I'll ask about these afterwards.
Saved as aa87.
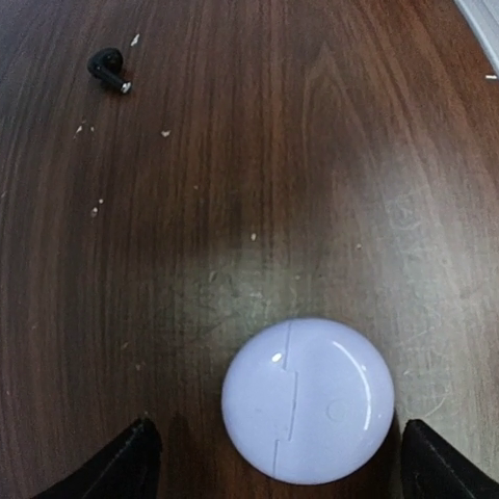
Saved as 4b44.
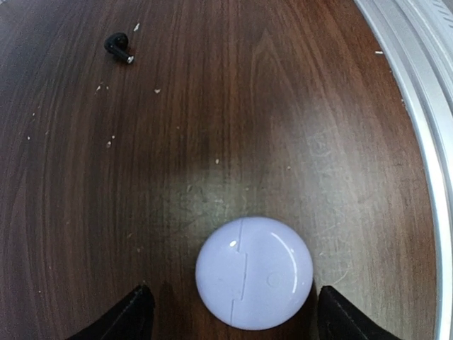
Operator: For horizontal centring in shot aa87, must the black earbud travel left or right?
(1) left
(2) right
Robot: 2
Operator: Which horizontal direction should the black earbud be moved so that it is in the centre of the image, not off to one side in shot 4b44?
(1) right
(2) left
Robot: 1
